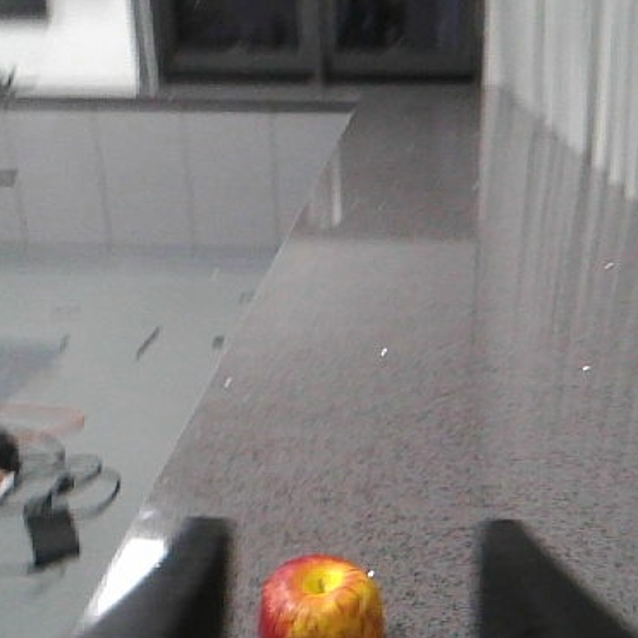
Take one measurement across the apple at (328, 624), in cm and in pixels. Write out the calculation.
Actual size ≈ 6.8 cm
Edges: (260, 624), (382, 624)
Size in the image = 382 - 260 = 122 px
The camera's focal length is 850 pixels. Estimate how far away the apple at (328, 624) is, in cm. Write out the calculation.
Depth = focal length · actual size / size in the image = 850 · 6.8 / 122 = 47.4 cm
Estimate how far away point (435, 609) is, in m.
0.558
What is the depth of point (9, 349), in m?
3.179
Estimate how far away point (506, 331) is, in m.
1.034
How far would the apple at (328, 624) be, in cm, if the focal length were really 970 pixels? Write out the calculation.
Depth = focal length · actual size / size in the image = 970 · 6.8 / 122 = 54.1 cm
